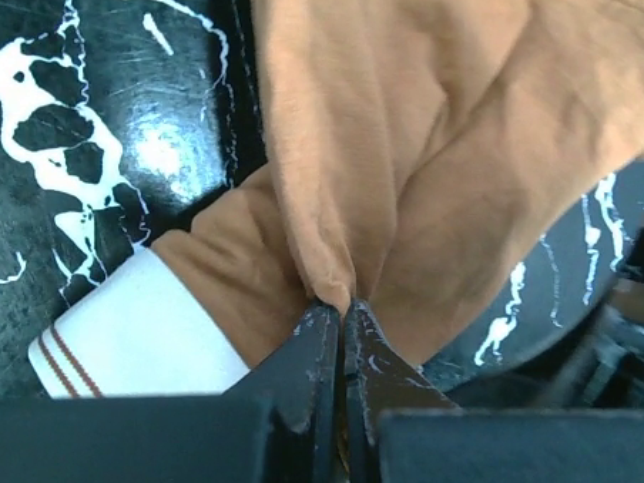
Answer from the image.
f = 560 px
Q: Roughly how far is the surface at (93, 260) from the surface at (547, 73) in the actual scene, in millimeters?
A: Roughly 143 millimeters.
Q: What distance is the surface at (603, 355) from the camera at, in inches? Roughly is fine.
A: Looks like 3 inches.
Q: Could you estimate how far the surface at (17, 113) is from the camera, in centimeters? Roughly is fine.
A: Looks like 14 centimeters.
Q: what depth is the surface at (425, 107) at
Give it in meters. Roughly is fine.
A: Close to 0.15 meters.
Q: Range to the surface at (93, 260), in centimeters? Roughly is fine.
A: 15 centimeters, roughly.
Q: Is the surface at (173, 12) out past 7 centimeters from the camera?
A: yes
